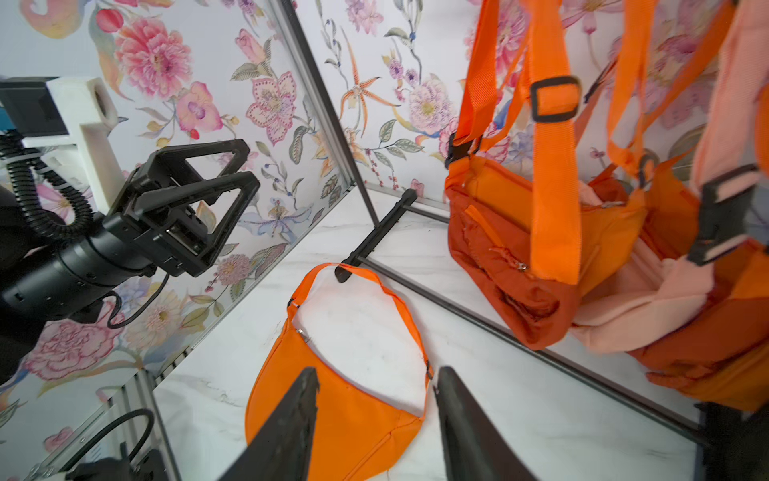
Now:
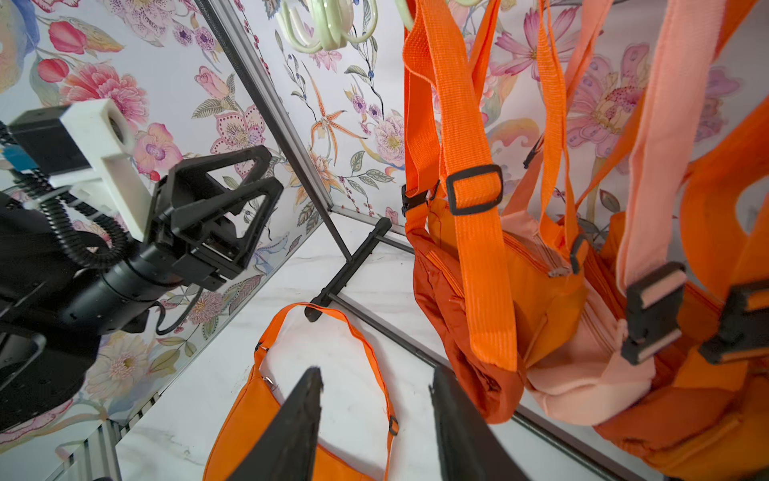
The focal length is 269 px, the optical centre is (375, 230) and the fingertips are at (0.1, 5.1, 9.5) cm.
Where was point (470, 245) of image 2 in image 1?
[545, 155]
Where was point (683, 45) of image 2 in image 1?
out of view
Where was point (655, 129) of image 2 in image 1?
[754, 14]
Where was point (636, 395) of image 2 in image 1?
[690, 312]
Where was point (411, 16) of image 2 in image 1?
out of view
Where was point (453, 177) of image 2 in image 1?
[537, 84]
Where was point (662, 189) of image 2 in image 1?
[747, 86]
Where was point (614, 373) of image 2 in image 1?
[672, 287]
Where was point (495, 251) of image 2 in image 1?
[567, 163]
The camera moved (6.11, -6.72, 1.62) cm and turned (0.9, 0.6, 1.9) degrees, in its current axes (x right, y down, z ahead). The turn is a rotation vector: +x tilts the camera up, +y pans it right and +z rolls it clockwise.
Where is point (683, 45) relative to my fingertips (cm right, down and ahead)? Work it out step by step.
Same point in image 1: out of view, so can't triangulate
Estimated depth ≈ 12.2 cm
Right of the camera ≈ 14.1 cm
Down from the camera ≈ -7.8 cm
Offset = (right, down, depth) - fingertips = (14.1, -7.8, 12.2) - (0.1, 5.1, 9.5) = (14.0, -12.9, 2.7) cm
If I closed now, would that point be between the fingertips? no
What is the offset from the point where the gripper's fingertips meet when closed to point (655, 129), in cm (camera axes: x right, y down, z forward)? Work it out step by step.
Same point in image 1: (754, 14)
Lens distortion: small, but non-square pixels can throw off triangulation
Estimated depth ≈ 13.5 cm
Right of the camera ≈ 14.1 cm
Down from the camera ≈ -4.7 cm
Offset = (right, down, depth) - fingertips = (14.1, -4.7, 13.5) - (0.1, 5.1, 9.5) = (14.0, -9.8, 4.0) cm
If I closed now, would that point be between the fingertips? no
